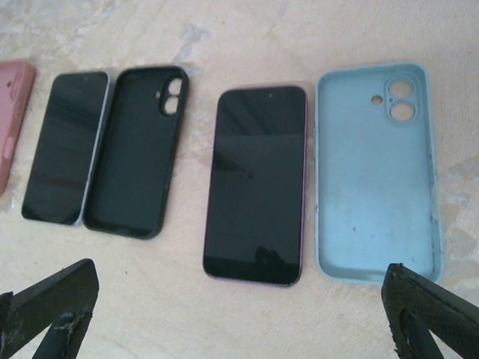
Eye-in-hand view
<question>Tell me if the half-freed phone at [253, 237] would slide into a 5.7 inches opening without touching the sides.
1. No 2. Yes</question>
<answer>2</answer>
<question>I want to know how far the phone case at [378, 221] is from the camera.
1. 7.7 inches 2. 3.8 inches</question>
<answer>1</answer>
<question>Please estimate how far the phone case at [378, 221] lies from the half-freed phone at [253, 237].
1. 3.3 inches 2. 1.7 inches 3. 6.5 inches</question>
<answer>1</answer>
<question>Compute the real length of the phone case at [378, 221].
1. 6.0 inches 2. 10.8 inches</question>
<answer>1</answer>
